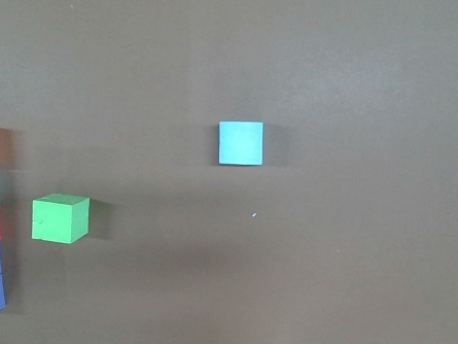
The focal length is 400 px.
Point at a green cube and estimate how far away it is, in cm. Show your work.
Location: (60, 220)
Edge pixels: (59, 242), (62, 194)
Span in the image = √((62 − 59)² + (242 − 194)²) = 48 px
Real span ≈ 7.4 cm
Depth = focal length × real span / span in the image = 400 × 7.4 / 48 = 61.7 cm
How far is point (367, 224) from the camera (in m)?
0.631
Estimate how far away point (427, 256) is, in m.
0.638
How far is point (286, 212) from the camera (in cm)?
63.2
